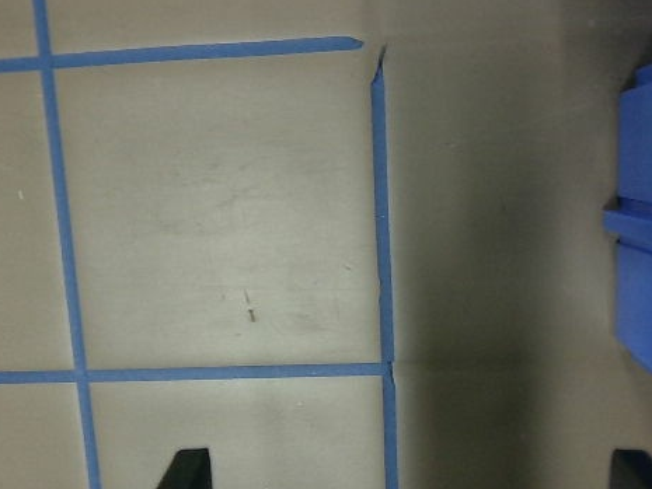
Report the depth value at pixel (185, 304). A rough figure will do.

49 cm

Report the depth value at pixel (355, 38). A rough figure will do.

45 cm

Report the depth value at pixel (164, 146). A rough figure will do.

48 cm

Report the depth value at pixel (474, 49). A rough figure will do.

45 cm

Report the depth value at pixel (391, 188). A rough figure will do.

47 cm

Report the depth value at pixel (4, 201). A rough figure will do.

50 cm

